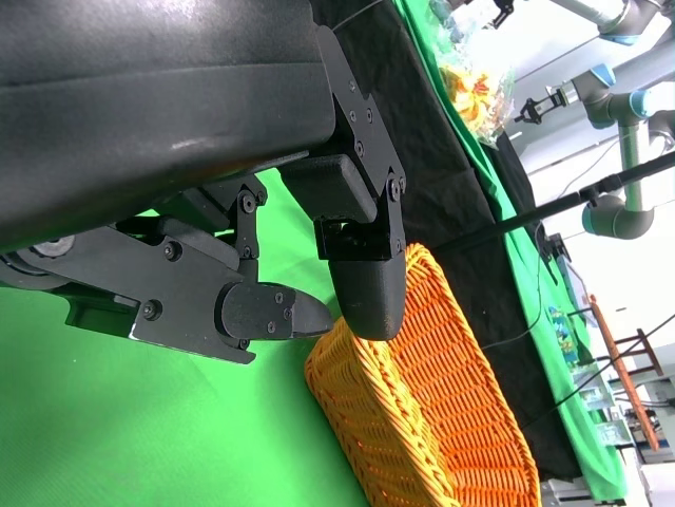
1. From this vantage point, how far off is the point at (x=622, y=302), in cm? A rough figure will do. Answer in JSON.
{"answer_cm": 166}
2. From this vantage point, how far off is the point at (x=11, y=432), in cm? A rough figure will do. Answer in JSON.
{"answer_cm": 17}
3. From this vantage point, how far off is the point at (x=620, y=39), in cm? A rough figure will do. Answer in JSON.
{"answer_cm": 121}
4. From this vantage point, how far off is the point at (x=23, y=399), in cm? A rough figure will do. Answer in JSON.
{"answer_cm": 18}
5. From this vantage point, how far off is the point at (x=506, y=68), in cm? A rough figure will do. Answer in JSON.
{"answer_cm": 81}
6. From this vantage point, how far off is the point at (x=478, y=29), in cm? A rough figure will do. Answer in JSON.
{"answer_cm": 77}
